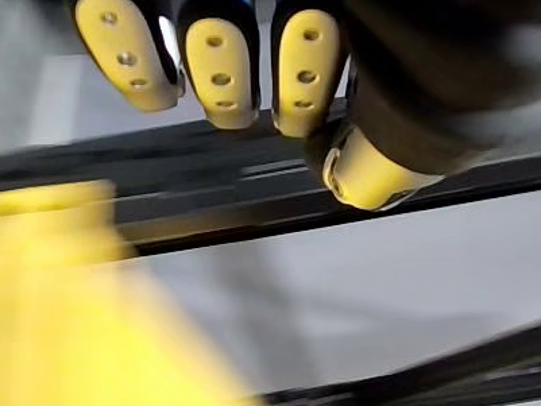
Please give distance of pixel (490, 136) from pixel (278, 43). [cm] approx. 4.5 centimeters
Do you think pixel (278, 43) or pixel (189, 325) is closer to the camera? pixel (278, 43)
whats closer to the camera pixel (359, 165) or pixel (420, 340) pixel (359, 165)
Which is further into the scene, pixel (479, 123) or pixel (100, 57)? pixel (100, 57)
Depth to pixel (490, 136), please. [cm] approx. 6.7 centimeters
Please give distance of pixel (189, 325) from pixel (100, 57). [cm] approx. 14.9 centimeters
